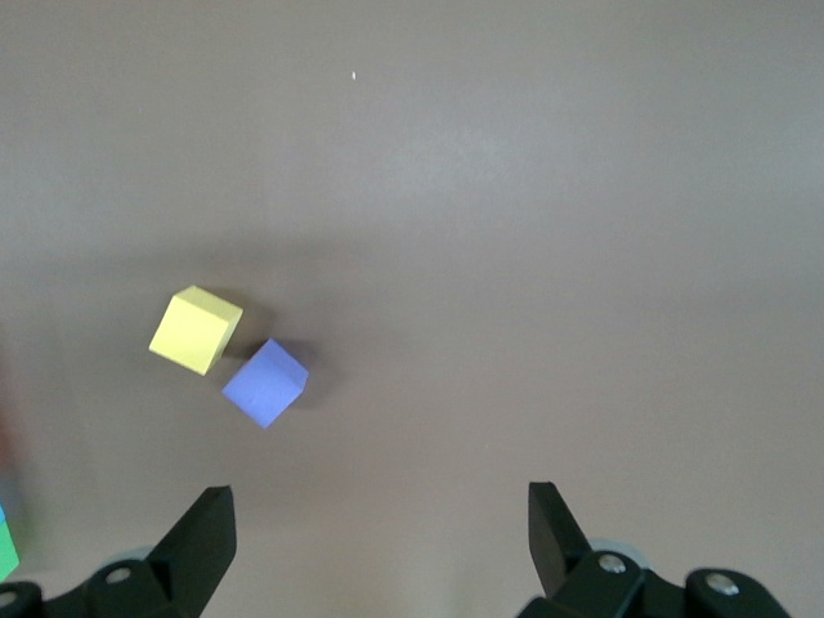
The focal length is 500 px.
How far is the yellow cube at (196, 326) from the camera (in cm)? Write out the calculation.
True span ~ 8.5 cm
Edges: (178, 365), (213, 293)
Span in pixels = sqrt((213 - 178)**2 + (365 - 293)**2) = 80 px
Depth = focal length * true span / span in pixels = 500 * 8.5 / 80 = 53.1 cm
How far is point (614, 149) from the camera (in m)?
0.555
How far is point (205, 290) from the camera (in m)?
0.548
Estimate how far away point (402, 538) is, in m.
0.638
